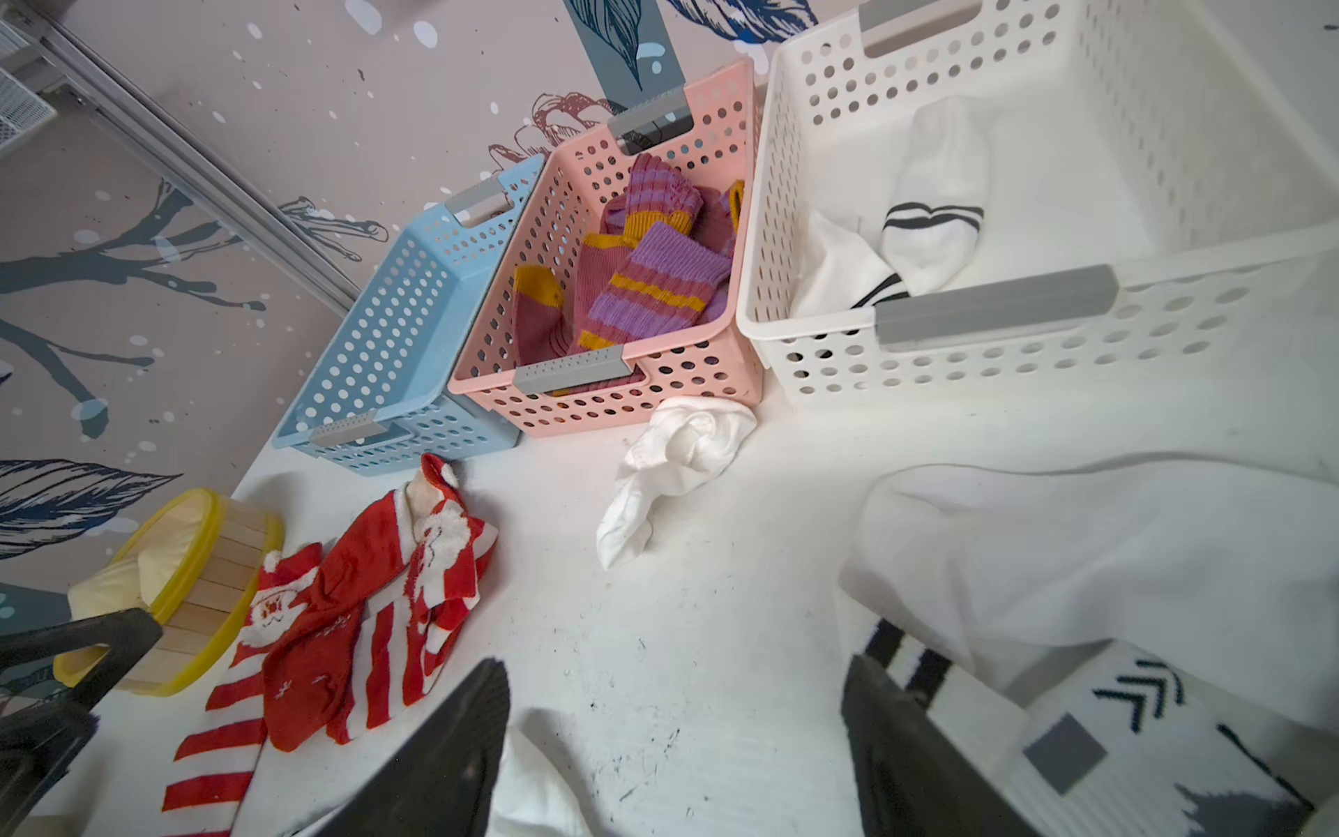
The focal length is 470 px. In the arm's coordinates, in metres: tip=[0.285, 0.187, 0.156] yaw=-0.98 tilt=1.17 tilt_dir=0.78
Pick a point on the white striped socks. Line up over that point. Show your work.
White striped socks: at (1087, 552)
Where the gripper would land: (812, 753)
Offset right in the picture ≈ 0.122 m
Offset up in the picture ≈ 0.058 m
Picture right, in the arm's axes = (cos(yaw), sin(yaw)) = (cos(-0.98), sin(-0.98)) = (0.557, -0.830)
Picture up, in the arm's axes = (-sin(yaw), cos(yaw)) = (0.830, 0.557)
Move = offset right × picture right + offset up × picture up = 0.122 × (0.557, -0.830) + 0.058 × (0.830, 0.557) = (0.116, -0.069) m
Target = tip + move = (0.285, 0.187) + (0.116, -0.069) = (0.401, 0.118) m
Length of the move = √(0.116² + (-0.069)²) = 0.135 m
Lined up already (within 0.02 m)? 0.135 ≥ 0.02, so no
